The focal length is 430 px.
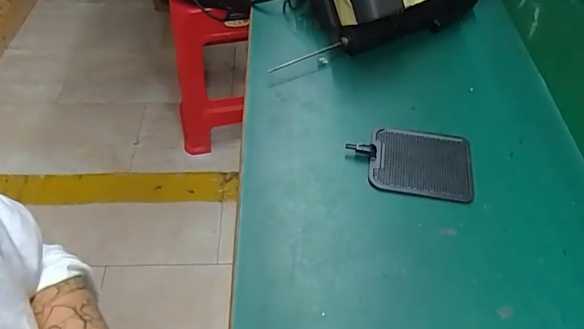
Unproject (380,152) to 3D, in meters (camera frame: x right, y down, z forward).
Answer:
(0.088, -0.012, 0.429)

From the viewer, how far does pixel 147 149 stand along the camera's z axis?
147.3cm

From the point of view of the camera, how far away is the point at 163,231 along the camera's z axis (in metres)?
1.22

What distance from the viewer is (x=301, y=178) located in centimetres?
41.4

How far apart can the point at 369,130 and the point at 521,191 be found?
0.512ft

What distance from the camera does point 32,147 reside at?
4.906 ft

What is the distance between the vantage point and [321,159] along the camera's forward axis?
0.43 meters

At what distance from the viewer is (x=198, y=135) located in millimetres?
1372

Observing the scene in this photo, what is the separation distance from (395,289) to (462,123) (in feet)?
0.68

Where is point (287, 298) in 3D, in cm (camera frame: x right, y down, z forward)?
(-0.4, 10.9, 34.9)

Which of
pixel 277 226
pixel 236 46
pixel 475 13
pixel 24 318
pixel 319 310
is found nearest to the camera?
pixel 24 318

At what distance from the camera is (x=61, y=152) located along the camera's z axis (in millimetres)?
1450

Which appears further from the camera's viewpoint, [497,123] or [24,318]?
[497,123]

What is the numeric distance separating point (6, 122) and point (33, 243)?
1.50 metres

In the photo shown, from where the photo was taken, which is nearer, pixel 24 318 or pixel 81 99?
pixel 24 318

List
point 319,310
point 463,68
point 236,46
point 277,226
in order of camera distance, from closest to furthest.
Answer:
point 319,310, point 277,226, point 463,68, point 236,46

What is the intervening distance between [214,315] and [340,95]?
2.826ft

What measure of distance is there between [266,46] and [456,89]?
0.23 metres

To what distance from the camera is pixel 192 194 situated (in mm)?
1301

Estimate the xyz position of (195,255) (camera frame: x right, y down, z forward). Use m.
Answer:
(-0.265, 0.248, 1.176)

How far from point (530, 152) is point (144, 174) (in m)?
1.14

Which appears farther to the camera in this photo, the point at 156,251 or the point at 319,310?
the point at 156,251

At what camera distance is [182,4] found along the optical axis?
106.0cm
